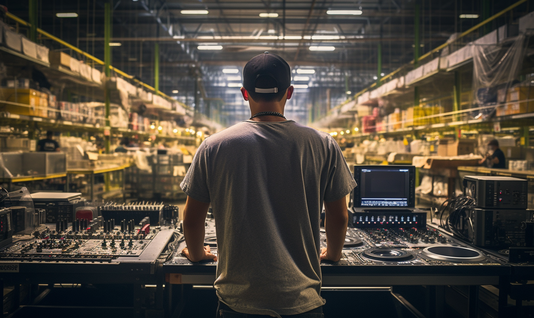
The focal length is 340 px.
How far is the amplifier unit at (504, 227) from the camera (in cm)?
215.2
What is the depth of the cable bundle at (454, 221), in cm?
241.8
